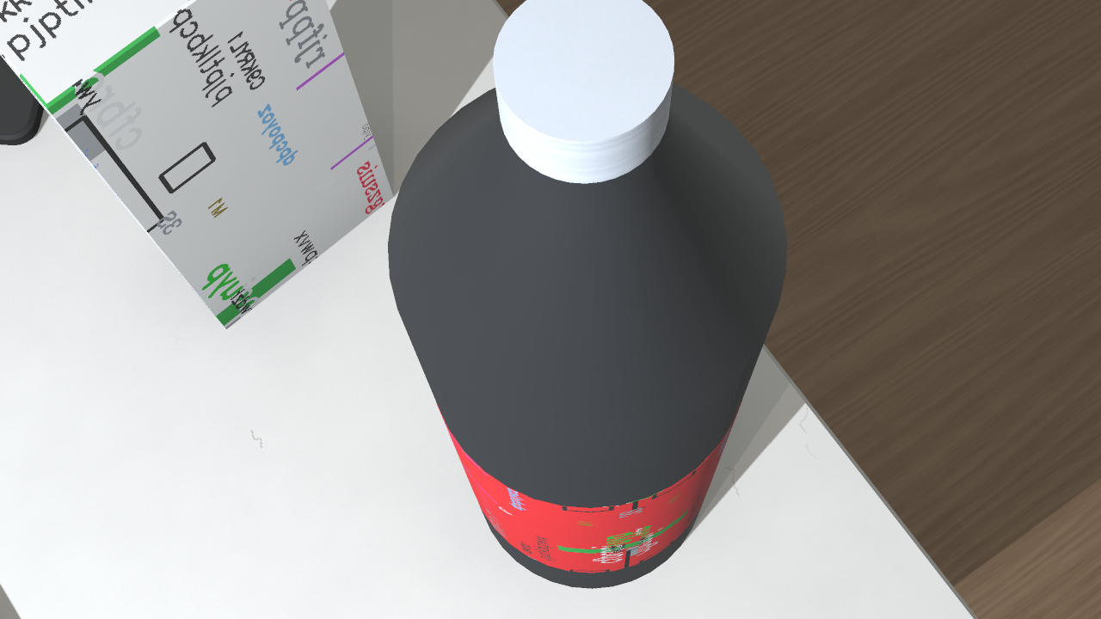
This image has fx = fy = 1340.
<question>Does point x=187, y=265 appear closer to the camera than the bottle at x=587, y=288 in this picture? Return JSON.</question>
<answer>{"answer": false}</answer>
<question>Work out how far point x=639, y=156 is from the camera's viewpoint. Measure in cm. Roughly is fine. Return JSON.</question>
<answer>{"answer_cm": 23}</answer>
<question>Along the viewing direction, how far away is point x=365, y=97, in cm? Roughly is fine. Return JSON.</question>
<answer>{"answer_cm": 57}</answer>
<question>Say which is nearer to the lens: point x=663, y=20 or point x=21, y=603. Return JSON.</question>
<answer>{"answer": "point x=21, y=603"}</answer>
